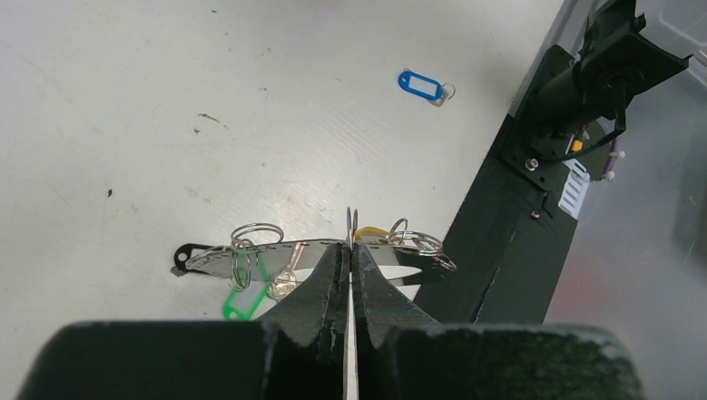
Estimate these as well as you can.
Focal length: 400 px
Now find how far the point at (x=633, y=25) is from the point at (x=306, y=112). I need it in cm. No need to be exact. Don't use digits.

twenty-eight centimetres

What distance is the point at (x=103, y=353) from the camera at? I need it in cm. No need to be exact. Don't use digits.

three centimetres

Is distance camera to the point at (x=63, y=190) smaller than 60 centimetres?

yes

Estimate depth: the point at (x=633, y=25). I need it in cm. No need to be exact. Don't use digits.

thirty-one centimetres

how far away is the point at (x=686, y=58) from the point at (x=261, y=160)
I need it in cm. No need to be exact. Don't use digits.

thirty-six centimetres

Along the viewing direction, how far away is the point at (x=261, y=160)? I need it in cm. No need to be exact. Don't use digits.

thirty-four centimetres

What depth would a depth sensor at the camera report for the point at (x=686, y=58)? I need it in cm. No need to be exact. Don't use digits.

thirty-one centimetres

Tell me how far it is between the point at (x=373, y=187) and the point at (x=63, y=190). I need it in cm. No need to be exact. Don't use digits.

twenty-four centimetres

